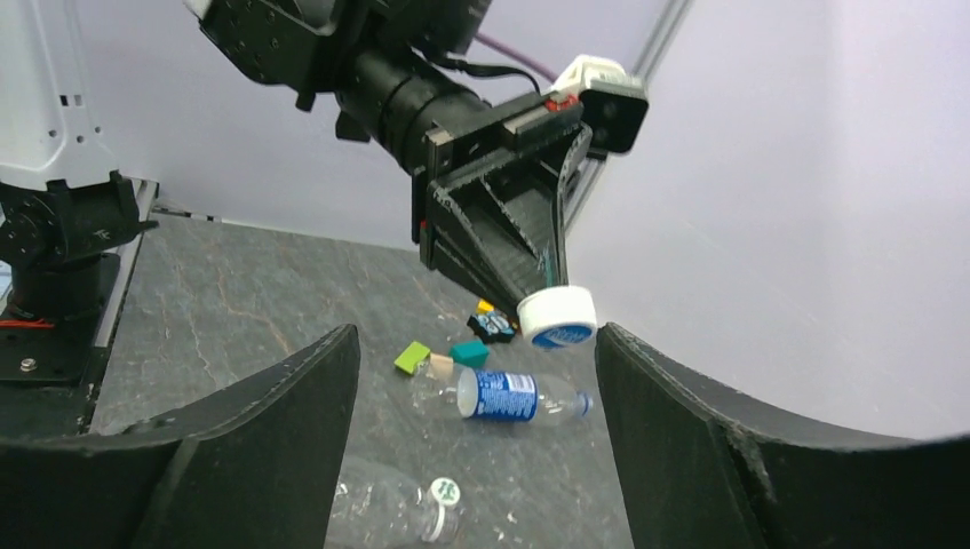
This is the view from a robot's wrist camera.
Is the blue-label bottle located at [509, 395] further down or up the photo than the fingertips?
Down

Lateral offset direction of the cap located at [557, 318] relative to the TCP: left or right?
Right

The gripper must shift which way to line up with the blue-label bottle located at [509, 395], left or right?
Right

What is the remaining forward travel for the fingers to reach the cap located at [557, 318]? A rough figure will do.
Around 23 mm

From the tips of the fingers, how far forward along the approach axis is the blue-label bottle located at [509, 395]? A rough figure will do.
Around 165 mm

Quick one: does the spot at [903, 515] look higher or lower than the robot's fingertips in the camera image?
Lower

